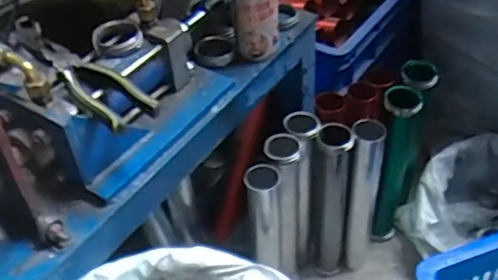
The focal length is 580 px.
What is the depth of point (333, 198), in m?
1.010
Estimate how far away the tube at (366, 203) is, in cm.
103.0
